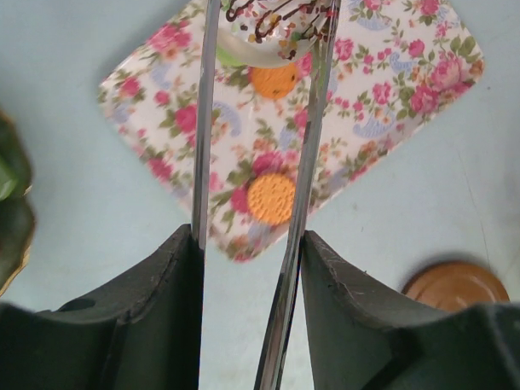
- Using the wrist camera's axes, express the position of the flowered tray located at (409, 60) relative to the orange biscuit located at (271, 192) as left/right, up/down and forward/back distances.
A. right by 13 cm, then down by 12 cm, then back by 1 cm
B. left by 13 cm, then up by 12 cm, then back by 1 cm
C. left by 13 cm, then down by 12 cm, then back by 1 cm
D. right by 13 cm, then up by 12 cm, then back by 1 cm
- D
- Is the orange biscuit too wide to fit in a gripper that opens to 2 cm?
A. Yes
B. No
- A
